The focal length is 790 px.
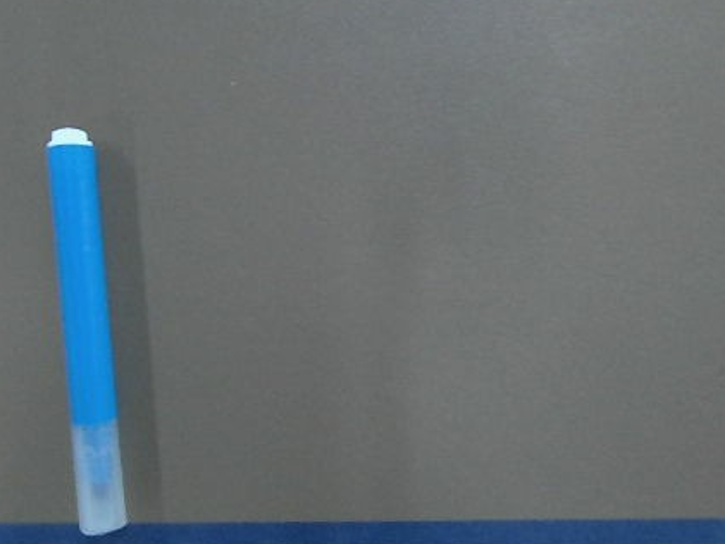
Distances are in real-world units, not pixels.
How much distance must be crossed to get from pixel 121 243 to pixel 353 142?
8.8 centimetres

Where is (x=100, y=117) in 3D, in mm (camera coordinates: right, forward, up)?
(-92, 272, 54)

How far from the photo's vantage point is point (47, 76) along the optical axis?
10.69 inches

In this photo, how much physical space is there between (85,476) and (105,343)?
44 millimetres

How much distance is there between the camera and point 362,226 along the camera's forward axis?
0.270 m

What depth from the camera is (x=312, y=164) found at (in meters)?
0.270

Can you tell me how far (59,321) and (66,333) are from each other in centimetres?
1.3

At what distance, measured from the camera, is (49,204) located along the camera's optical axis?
272mm

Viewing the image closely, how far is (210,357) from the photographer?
272mm

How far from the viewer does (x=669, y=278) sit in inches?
10.60

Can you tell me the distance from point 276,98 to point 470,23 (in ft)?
0.233

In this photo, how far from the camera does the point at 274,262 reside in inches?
10.66

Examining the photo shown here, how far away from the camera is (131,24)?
271 millimetres

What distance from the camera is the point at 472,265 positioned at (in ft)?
0.886

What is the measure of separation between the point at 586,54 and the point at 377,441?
0.485 ft

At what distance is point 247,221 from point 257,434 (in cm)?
7.3

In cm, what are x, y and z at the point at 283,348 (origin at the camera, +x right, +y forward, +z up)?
(-2.7, 27.1, -2.6)

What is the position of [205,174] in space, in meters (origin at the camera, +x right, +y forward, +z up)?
(-0.054, 0.271, 0.034)
